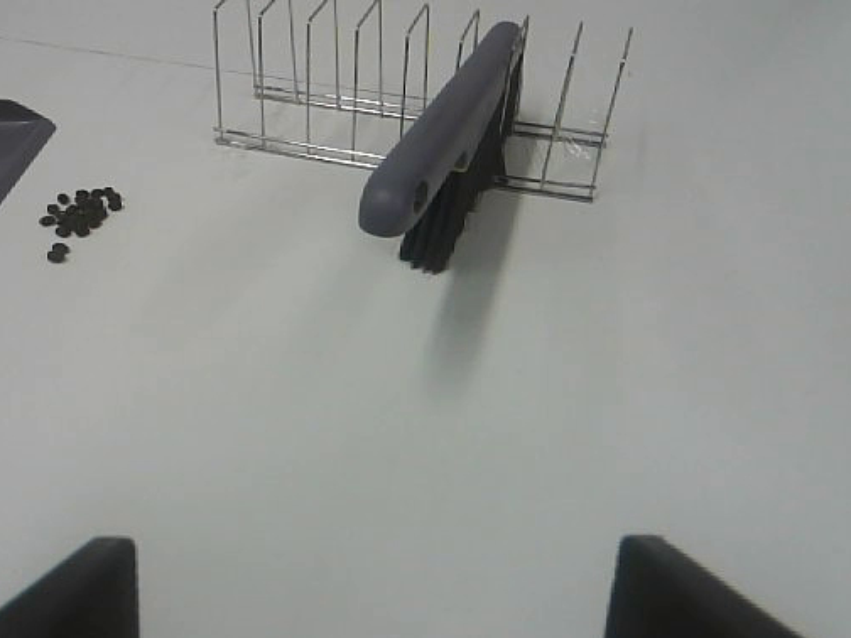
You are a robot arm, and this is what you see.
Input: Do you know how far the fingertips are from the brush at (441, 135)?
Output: 14.9 inches
